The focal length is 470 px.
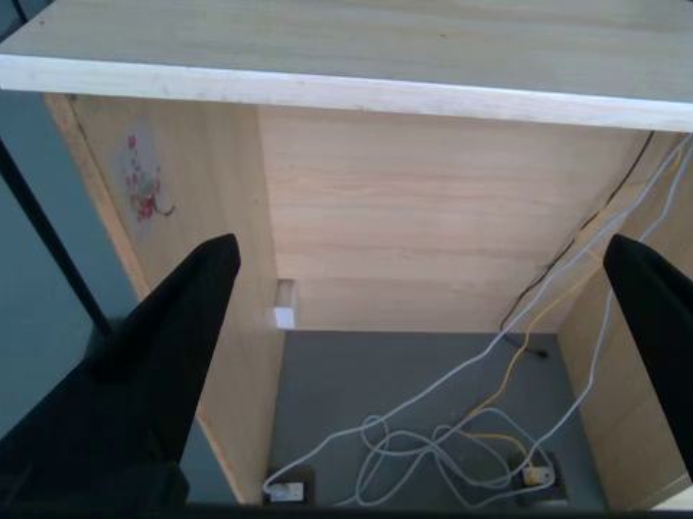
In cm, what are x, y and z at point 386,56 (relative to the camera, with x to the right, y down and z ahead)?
(2.3, -11.1, 26.8)

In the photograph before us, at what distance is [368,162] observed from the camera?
937 mm

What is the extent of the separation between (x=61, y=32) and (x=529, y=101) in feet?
0.799

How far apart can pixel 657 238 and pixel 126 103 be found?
3.176ft

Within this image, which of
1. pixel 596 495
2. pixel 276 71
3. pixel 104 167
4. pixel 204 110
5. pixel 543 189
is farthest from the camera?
pixel 596 495

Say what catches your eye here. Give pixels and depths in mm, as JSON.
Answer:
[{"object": "wood panel", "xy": [420, 216], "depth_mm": 1038}]

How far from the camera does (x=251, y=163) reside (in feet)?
2.714

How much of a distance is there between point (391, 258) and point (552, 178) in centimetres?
39.2

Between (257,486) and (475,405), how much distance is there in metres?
0.557

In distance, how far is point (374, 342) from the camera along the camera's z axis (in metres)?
1.329

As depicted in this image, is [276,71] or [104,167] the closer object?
[276,71]

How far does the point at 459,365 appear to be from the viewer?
50.44 inches

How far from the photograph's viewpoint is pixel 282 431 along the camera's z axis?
46.19 inches

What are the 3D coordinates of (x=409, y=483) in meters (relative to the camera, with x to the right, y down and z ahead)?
(0.147, 0.518, 1.101)

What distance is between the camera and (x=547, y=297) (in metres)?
1.228

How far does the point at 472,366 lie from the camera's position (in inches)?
50.31

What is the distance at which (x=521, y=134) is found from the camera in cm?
88.7

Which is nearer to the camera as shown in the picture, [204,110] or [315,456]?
[204,110]
